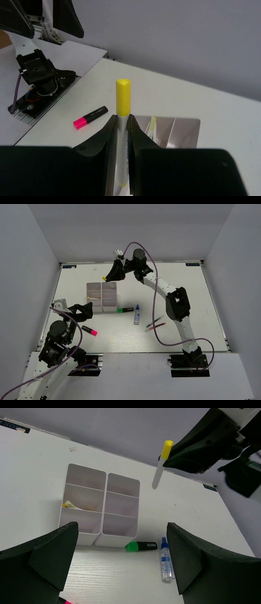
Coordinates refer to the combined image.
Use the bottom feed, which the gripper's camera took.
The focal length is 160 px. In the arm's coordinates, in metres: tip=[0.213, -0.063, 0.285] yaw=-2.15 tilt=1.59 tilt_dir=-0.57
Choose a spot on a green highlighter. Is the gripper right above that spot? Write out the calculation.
Green highlighter: at (141, 546)
Spot straight below the gripper: (68, 590)
Error right in the image ≈ 0.173 m
Error up in the image ≈ 0.132 m
Image right, in the arm's axes = (cos(yaw), sin(yaw)) = (cos(-2.15), sin(-2.15)) = (-0.547, -0.837)
Image up, in the arm's axes = (-sin(yaw), cos(yaw)) = (0.837, -0.547)
Move = error right × image right + error up × image up = 0.173 × (-0.547, -0.837) + 0.132 × (0.837, -0.547) = (0.016, -0.217) m
Target = tip + move = (0.213, -0.063) + (0.016, -0.217) = (0.229, -0.280) m
Length of the move = √(0.016² + (-0.217)²) = 0.218 m
Lined up (within 0.02 m)? 0.218 ≥ 0.02, so no
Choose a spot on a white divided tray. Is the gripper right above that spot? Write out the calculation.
White divided tray: at (118, 538)
Spot straight below the gripper: (68, 590)
Error right in the image ≈ 0.083 m
Error up in the image ≈ 0.115 m
Image right, in the arm's axes = (cos(yaw), sin(yaw)) = (cos(-2.15), sin(-2.15)) = (-0.547, -0.837)
Image up, in the arm's axes = (-sin(yaw), cos(yaw)) = (0.837, -0.547)
Move = error right × image right + error up × image up = 0.083 × (-0.547, -0.837) + 0.115 × (0.837, -0.547) = (0.051, -0.132) m
Target = tip + move = (0.213, -0.063) + (0.051, -0.132) = (0.264, -0.195) m
Length of the move = √(0.051² + (-0.132)²) = 0.142 m
Lined up (within 0.02 m)? 0.142 ≥ 0.02, so no
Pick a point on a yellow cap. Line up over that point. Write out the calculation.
Yellow cap: at (166, 449)
Spot straight below the gripper: (68, 590)
Error right in the image ≈ 0.061 m
Error up in the image ≈ 0.146 m
Image right, in the arm's axes = (cos(yaw), sin(yaw)) = (cos(-2.15), sin(-2.15)) = (-0.547, -0.837)
Image up, in the arm's axes = (-sin(yaw), cos(yaw)) = (0.837, -0.547)
Move = error right × image right + error up × image up = 0.061 × (-0.547, -0.837) + 0.146 × (0.837, -0.547) = (0.089, -0.131) m
Target = tip + move = (0.213, -0.063) + (0.089, -0.131) = (0.302, -0.194) m
Length of the move = √(0.089² + (-0.131)²) = 0.158 m
Lined up before the move (within 0.02 m)? 0.158 ≥ 0.02, so no
